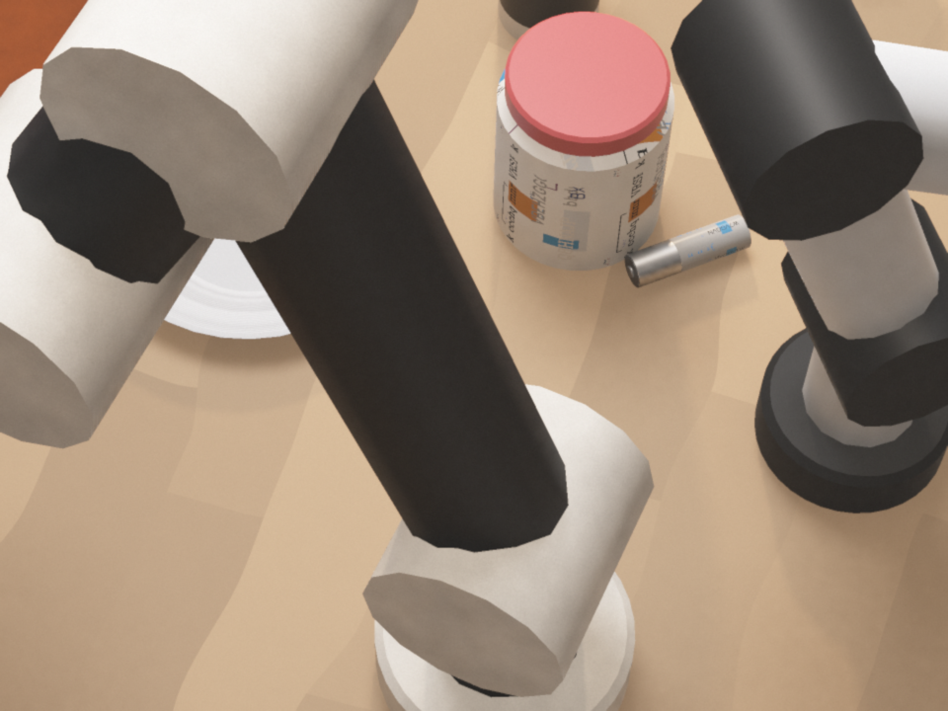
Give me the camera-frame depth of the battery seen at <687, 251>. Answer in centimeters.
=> 117.6 centimetres from the camera.
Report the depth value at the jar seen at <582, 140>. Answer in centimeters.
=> Maybe 109.3 centimetres.
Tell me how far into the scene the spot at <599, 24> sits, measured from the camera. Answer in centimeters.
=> About 112.9 centimetres.
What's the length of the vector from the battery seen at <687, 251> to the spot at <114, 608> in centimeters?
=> About 34.4 centimetres apart.
